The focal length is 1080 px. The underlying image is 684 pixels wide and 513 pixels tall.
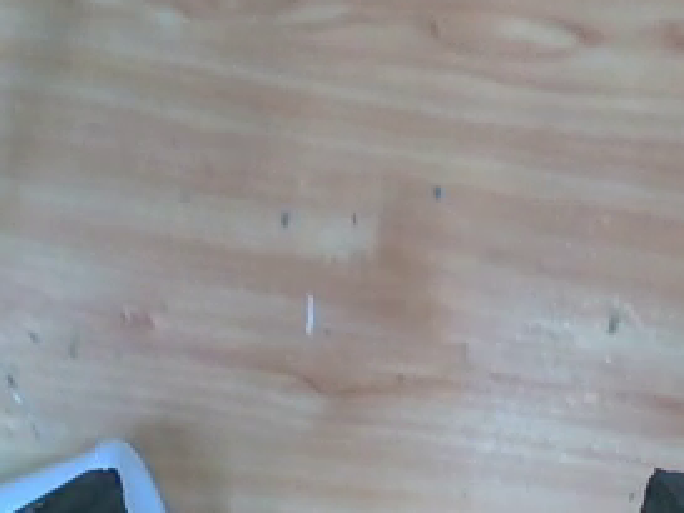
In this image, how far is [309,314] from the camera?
12.74 inches

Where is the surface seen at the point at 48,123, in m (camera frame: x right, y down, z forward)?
(-0.084, -0.038, 0.325)

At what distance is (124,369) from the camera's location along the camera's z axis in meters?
0.324

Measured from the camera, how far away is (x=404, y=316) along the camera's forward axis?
0.323 m

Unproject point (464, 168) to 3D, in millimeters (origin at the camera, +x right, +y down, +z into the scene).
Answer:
(37, -26, 324)

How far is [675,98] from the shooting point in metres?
0.323

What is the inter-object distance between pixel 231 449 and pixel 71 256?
0.242 ft

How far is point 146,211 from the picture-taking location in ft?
1.064

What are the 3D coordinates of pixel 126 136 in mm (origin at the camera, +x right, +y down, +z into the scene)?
(-62, -34, 325)

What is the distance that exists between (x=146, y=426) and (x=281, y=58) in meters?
0.116

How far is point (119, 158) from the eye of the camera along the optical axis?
1.065 ft

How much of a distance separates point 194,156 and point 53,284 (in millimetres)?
56

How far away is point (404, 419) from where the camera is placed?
32.3cm

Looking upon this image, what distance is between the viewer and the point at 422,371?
32.3cm

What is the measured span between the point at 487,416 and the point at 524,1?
0.124 meters

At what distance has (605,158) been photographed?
0.323m
